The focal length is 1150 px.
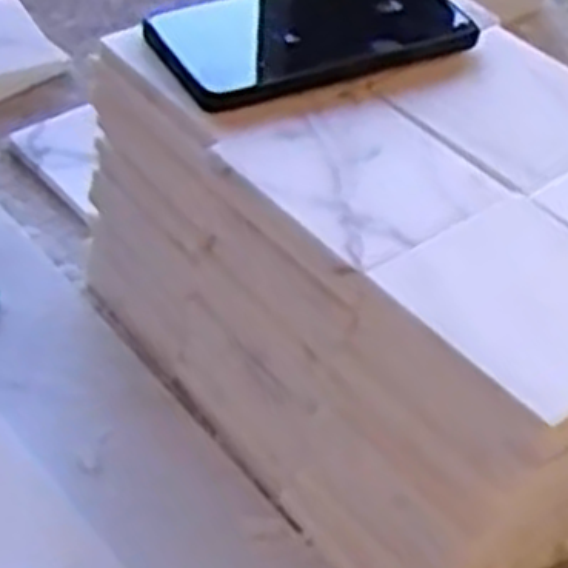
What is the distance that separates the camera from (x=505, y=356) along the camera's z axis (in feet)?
1.546

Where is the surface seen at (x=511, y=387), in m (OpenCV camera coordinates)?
(0.088, 0.040, 0.461)

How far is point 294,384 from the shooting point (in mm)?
575

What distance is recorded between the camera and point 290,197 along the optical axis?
1.718 ft

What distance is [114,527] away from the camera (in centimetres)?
57.8

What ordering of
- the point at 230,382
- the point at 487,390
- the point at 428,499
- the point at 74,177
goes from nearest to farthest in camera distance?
the point at 487,390 → the point at 428,499 → the point at 230,382 → the point at 74,177

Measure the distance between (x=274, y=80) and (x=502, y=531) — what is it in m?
0.238

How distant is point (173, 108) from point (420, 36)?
0.145 metres

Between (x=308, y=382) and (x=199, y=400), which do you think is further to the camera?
(x=199, y=400)

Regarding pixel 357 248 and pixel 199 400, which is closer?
pixel 357 248

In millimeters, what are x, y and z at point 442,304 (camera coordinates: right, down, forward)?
(65, 8, 489)

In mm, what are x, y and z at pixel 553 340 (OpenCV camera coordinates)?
(107, 23, 477)

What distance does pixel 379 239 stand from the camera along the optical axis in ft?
1.670

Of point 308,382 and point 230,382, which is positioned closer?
point 308,382

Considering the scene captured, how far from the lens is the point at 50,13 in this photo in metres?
0.957

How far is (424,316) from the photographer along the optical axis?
1.591 feet

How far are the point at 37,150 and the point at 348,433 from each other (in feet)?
1.181

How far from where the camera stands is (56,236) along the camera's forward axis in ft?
2.458

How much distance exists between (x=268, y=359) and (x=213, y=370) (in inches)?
2.05

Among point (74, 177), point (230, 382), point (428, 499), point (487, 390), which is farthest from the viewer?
point (74, 177)

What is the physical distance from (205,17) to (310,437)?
221mm

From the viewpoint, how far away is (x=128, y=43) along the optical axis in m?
0.592

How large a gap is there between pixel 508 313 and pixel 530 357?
0.024 meters
